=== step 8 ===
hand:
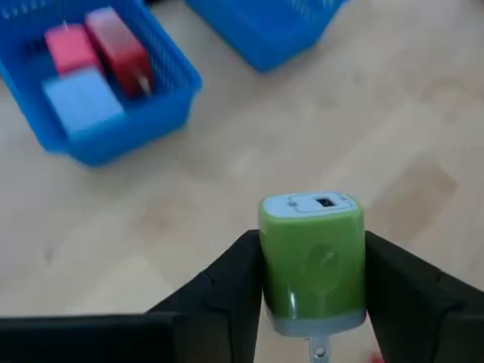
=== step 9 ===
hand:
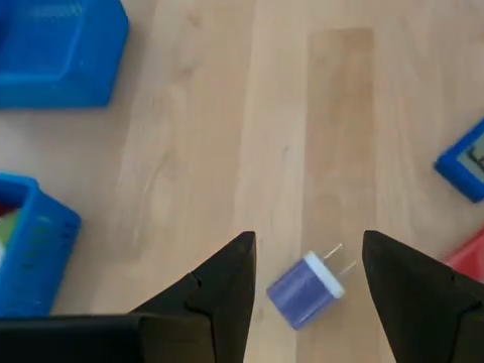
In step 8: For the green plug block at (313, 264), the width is 1.1 inches.
